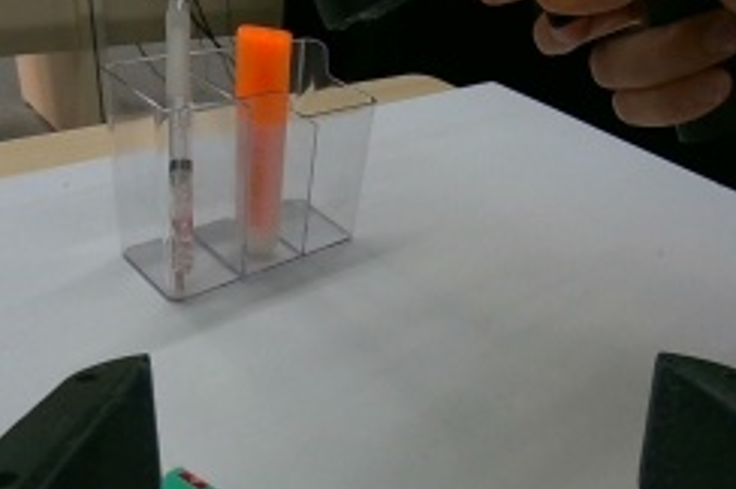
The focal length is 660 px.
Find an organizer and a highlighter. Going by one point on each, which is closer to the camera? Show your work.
Organizer: at (324, 161), depth ≈ 34.5 cm
Highlighter: at (263, 43), depth ≈ 29.1 cm
Depths: 29.1 < 34.5
Closer to the camera: highlighter
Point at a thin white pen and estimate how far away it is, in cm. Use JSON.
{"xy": [182, 158], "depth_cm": 28.5}
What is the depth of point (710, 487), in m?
0.09
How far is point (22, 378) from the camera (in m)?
0.28
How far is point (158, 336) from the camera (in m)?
0.31
